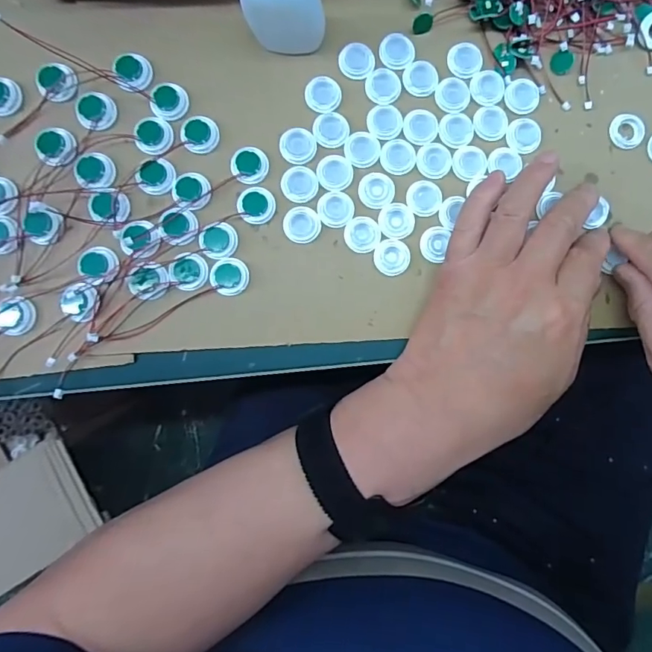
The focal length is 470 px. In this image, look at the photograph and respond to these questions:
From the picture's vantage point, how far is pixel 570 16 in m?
0.27

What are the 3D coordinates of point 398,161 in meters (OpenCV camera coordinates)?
(0.047, -0.106, 0.293)

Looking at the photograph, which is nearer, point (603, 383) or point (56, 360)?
point (56, 360)

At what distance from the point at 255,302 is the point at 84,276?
0.10m

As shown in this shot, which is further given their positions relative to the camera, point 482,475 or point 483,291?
point 482,475

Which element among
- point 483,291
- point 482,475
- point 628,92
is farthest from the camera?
point 482,475

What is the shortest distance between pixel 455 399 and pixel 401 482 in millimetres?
55

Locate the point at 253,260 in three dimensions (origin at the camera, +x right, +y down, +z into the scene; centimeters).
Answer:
(-4.3, -4.2, 30.6)

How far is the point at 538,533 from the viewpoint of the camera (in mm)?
412

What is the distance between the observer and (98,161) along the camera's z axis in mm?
303

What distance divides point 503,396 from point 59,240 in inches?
10.88

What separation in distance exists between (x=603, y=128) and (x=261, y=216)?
0.758 ft

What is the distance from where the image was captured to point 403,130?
0.959ft

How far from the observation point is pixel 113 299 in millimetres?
307

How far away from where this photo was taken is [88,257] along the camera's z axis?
0.30 metres

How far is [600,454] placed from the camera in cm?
43.1

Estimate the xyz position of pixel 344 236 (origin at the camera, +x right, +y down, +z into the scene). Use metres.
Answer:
(0.014, -0.057, 0.299)

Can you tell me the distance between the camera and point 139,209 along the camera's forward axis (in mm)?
308

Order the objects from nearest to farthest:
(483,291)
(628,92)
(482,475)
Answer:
(483,291), (628,92), (482,475)

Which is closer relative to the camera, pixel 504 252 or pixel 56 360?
pixel 504 252

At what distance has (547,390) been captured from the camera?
24.5 cm

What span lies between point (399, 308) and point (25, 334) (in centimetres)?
22.4

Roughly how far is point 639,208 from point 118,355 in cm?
34.5
